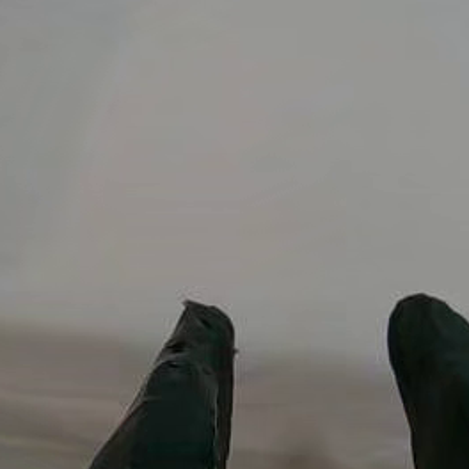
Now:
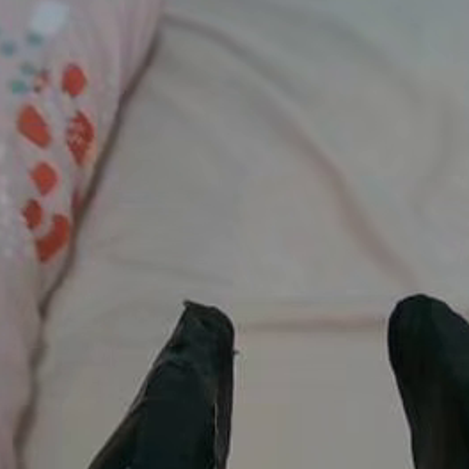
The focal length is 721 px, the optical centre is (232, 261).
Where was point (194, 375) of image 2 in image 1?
on the gripper
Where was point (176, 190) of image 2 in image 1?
out of view
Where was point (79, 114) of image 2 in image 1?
out of view
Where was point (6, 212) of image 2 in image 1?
out of view
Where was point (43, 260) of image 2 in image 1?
out of view
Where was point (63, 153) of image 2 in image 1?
out of view
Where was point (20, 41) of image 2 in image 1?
out of view
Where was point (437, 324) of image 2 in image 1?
on the gripper
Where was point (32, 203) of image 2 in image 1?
out of view
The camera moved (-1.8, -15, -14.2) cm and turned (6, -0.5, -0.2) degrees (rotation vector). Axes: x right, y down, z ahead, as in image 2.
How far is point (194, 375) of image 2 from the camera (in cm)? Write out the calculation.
In image 1: it moves with the camera, so can't triangulate
Depth: about 8.2 cm
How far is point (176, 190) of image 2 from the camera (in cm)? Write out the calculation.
In image 1: out of view, so can't triangulate
Depth: about 57.6 cm
